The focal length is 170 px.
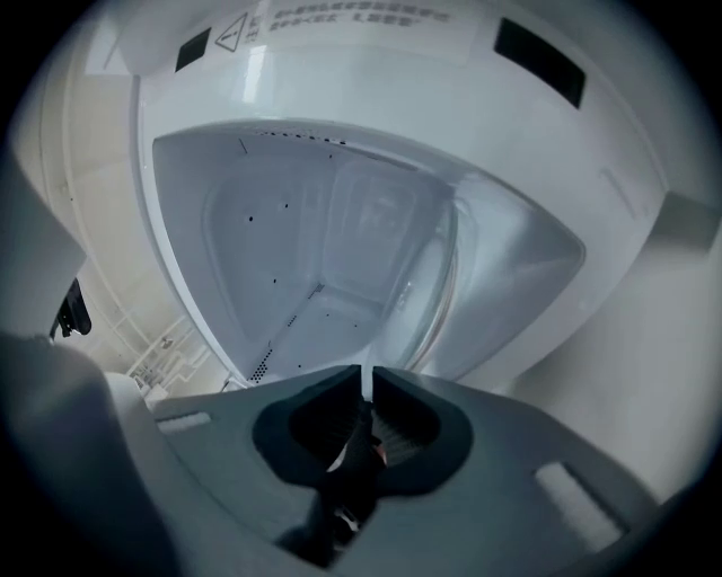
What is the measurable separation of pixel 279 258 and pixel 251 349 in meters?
0.126

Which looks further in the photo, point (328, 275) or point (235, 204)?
point (328, 275)

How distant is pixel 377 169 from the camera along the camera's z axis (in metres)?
0.225

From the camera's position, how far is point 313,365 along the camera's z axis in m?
0.250

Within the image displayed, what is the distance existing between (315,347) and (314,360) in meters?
0.023

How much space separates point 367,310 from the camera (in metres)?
0.362

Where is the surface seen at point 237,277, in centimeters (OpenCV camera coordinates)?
(-12.7, -0.7, 14.7)

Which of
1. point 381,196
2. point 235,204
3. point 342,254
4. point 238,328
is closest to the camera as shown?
point 235,204

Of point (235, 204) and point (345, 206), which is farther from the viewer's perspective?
point (345, 206)

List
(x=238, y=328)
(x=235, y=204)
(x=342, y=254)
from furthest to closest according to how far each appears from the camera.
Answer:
(x=342, y=254) > (x=238, y=328) > (x=235, y=204)

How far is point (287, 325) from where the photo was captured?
27.3 centimetres

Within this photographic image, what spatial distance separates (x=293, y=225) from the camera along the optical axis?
8.46 inches

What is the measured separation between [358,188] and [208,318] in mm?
257

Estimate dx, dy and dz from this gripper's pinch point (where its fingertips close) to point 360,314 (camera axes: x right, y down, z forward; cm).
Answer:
(-0.2, 1.1, 24.7)

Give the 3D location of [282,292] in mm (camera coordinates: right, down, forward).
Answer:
(-125, 12, 243)

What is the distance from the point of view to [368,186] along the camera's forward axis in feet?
0.801

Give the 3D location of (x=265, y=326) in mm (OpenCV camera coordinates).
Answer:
(-139, 59, 216)

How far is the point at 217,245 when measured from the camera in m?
0.112

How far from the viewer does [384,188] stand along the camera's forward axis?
0.243 m

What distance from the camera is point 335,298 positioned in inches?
14.26

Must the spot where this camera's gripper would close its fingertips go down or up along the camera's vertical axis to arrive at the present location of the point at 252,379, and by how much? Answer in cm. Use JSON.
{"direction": "down", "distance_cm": 7.9}

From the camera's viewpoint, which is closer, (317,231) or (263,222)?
(263,222)

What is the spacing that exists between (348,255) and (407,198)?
0.149 metres

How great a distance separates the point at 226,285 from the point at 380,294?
28.4cm

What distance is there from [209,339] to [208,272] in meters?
0.075

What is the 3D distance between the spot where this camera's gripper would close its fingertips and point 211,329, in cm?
13.1
